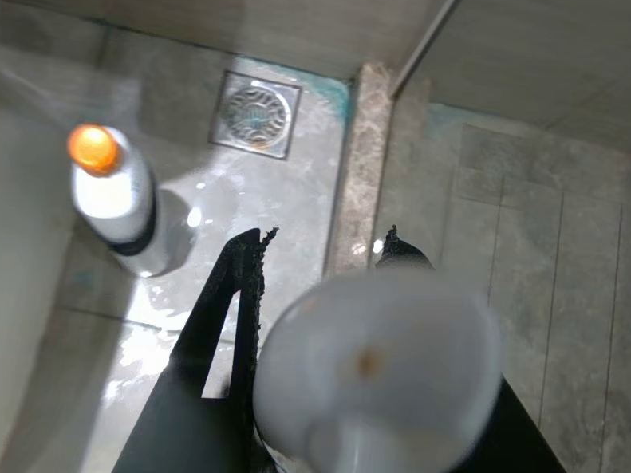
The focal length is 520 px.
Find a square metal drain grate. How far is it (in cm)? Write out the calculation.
Position in the image: (258, 104)
Edge pixels: (217, 106), (293, 123)
Size in the image = √((293 − 217)² + (123 − 106)²) = 78 px
Physical size ≈ 10.2 cm
Distance = focal length × physical size / size in the image = 520 × 10.2 / 78 = 68.0 cm
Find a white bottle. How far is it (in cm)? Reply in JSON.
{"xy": [112, 180], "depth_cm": 38.6}
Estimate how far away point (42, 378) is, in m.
0.584
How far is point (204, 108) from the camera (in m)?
0.669
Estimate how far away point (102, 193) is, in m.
0.390
